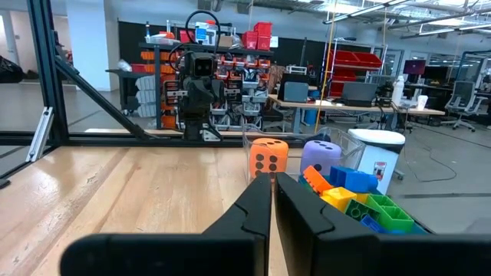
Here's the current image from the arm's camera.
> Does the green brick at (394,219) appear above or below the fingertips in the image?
Below
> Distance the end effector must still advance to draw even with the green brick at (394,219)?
168 mm
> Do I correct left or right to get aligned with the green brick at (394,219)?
Right
